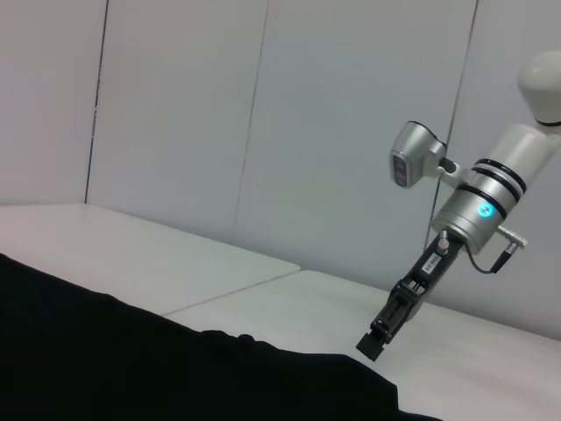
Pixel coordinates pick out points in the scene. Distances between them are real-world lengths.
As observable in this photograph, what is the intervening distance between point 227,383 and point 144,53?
78.6 centimetres

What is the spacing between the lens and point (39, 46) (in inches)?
38.74

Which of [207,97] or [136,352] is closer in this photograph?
[136,352]

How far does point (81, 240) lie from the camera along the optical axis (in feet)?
2.828

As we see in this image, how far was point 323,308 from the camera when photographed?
737 millimetres

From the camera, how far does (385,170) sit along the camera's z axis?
2.881 ft

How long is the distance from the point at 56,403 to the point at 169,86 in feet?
2.468

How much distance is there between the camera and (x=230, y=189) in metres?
1.007

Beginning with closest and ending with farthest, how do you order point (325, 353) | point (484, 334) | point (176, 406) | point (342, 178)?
point (176, 406)
point (325, 353)
point (484, 334)
point (342, 178)

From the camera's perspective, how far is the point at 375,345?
495 mm

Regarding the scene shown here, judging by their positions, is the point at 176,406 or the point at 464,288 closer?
the point at 176,406

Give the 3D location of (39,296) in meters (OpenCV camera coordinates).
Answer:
(-0.259, 0.091, 0.594)

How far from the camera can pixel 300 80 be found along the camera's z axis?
92.9cm

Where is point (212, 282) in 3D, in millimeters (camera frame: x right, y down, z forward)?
(-88, 99, 761)

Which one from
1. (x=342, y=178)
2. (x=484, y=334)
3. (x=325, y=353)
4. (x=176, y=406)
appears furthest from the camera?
(x=342, y=178)

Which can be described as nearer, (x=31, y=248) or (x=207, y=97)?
(x=31, y=248)

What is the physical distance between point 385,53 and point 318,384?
1.890 ft

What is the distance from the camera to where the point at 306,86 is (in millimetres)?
925

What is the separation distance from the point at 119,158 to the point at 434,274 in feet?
2.612

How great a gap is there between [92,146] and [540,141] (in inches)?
35.23

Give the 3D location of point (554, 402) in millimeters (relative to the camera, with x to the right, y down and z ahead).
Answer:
(291, 196, 560)

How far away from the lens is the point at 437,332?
0.718m

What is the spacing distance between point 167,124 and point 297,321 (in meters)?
0.551
